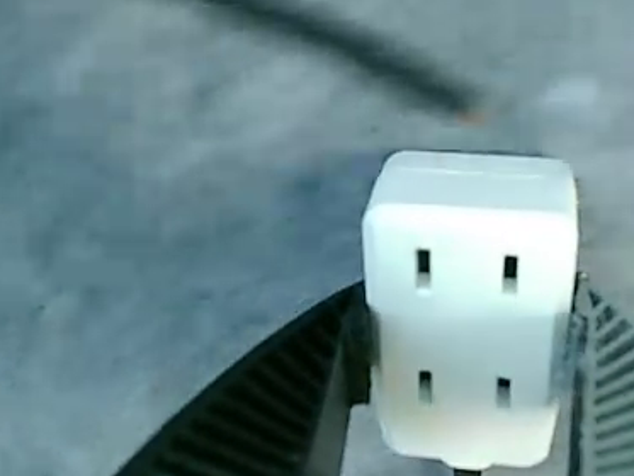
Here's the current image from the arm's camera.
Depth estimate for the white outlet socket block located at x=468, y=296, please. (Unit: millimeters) 129 mm
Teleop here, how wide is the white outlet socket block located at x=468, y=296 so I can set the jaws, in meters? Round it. 0.03 m
